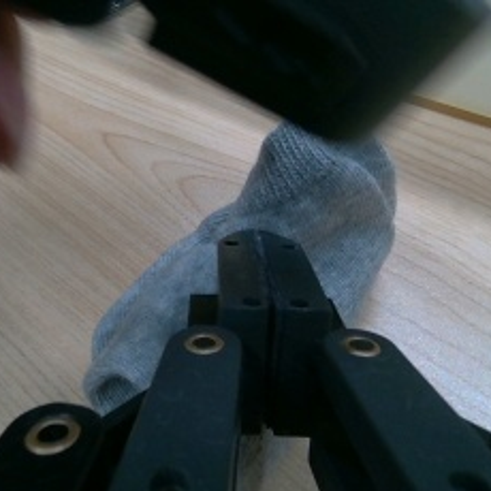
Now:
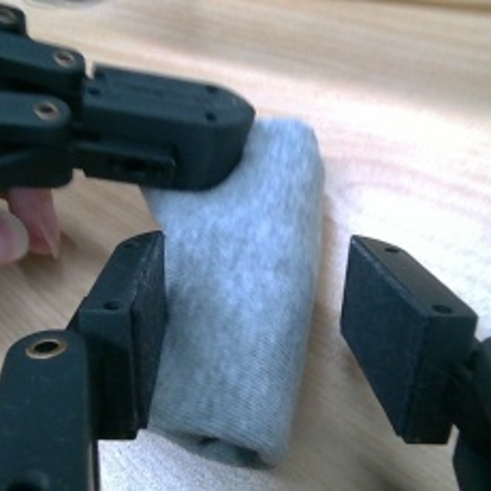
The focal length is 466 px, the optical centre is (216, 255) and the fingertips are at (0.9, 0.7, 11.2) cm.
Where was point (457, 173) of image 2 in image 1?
[406, 248]
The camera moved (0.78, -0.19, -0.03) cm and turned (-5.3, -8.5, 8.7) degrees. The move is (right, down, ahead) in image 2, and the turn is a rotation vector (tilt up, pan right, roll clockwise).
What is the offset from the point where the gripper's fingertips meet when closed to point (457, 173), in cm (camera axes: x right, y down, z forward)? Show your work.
In image 1: (406, 248)
Lens distortion: small
Without the rotation = (406, 248) rotated by (5.3, 8.5, -8.7) degrees = (487, 166)
Disparity in x = 487 - 457 = 30 px
Pixels from centre = 487 - 216 = 271 px
Depth = (focal length * move right - pixels from centre * move ahead) / disparity = (466 * 0.78 - 271 * (-0.03)) / 30 = (363.48 - (-8.13)) / 30 = 371.61 / 30 = 12.4 cm
Right of the camera = (x - centre x) * depth / focal length = (457 - 216) * 12.4 / 466 = 6.4 cm
Down from the camera = (y - centre y) * depth / focal length = (173 - 255) * 12.4 / 466 = -2.2 cm
From the fingertips = (right, down, depth) - fingertips = (6.4, -2.2, 12.4) - (0.9, 0.7, 11.2) = (5.5, -2.9, 1.2) cm
Between the fingers? no
